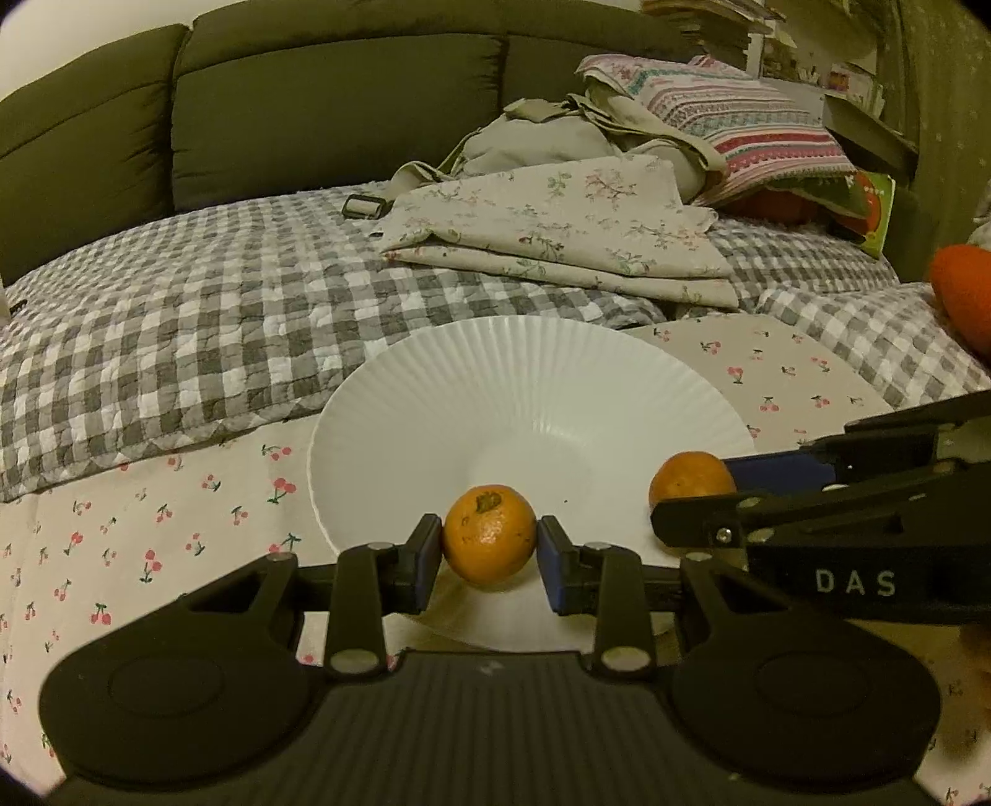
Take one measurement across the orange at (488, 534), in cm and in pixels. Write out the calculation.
Actual size ≈ 3.3 cm
Edge pixels: (488, 485), (488, 584)
Size in the image = 584 - 485 = 99 px
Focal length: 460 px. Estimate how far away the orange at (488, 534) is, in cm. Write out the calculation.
Depth = focal length × actual size / size in the image = 460 × 3.3 / 99 = 15.3 cm
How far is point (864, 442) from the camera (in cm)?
12.8
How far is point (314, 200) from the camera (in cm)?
55.7
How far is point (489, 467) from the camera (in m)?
0.24
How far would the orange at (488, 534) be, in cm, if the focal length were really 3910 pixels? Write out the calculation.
Depth = focal length × actual size / size in the image = 3910 × 3.3 / 99 = 130.3 cm
